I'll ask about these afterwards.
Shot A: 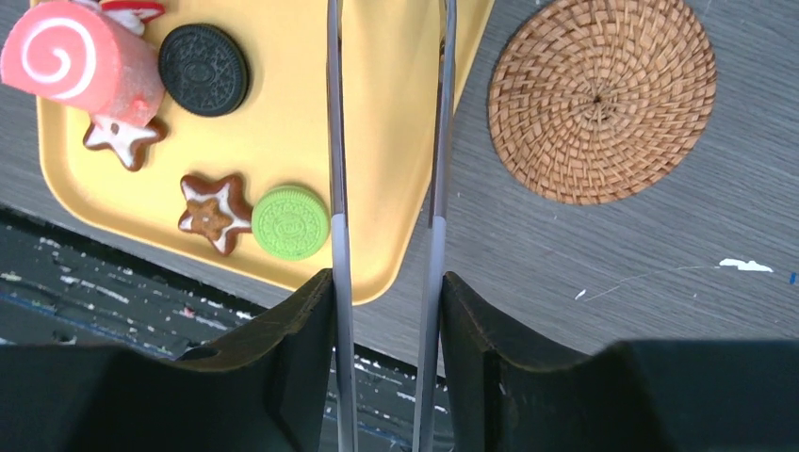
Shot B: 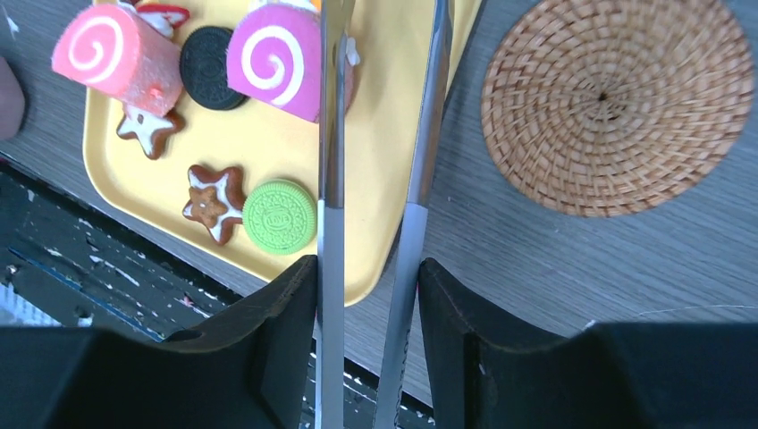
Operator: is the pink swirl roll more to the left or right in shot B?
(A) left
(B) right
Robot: A
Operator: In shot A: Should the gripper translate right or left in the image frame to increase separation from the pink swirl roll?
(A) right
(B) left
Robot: A
